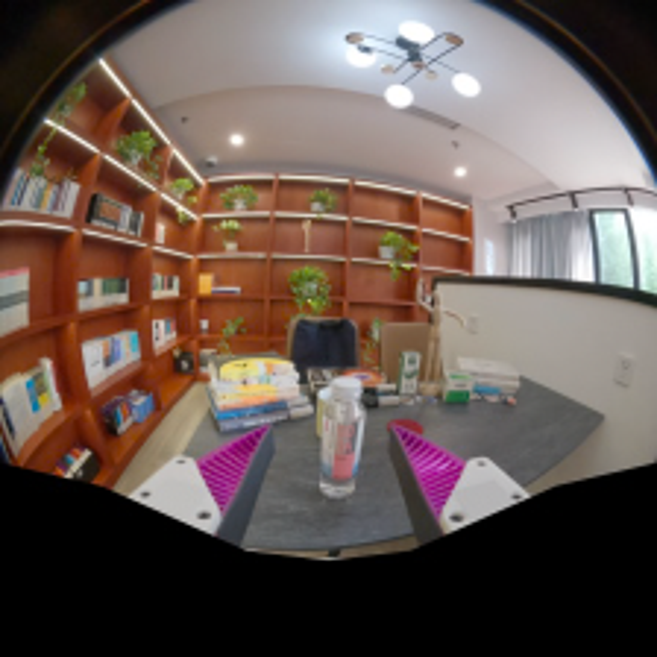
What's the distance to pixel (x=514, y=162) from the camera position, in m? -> approx. 1.58 m
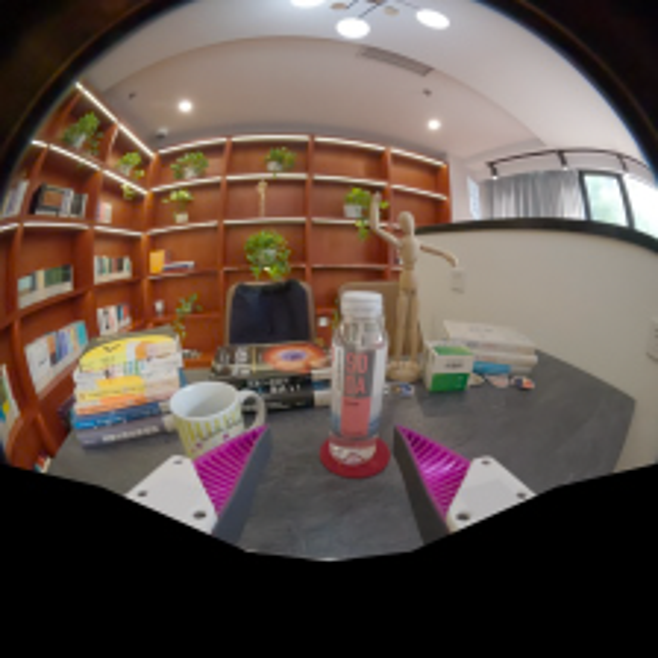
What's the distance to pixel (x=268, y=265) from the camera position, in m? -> approx. 2.21 m
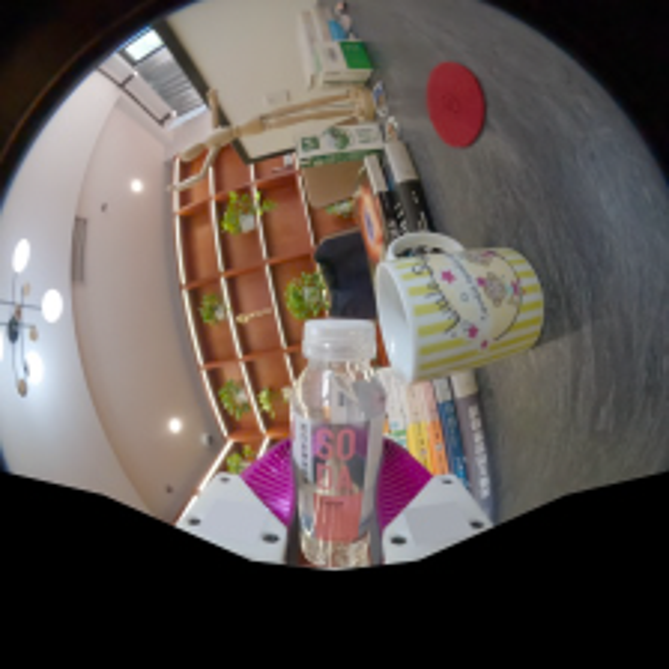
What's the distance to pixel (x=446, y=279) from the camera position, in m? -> approx. 0.13 m
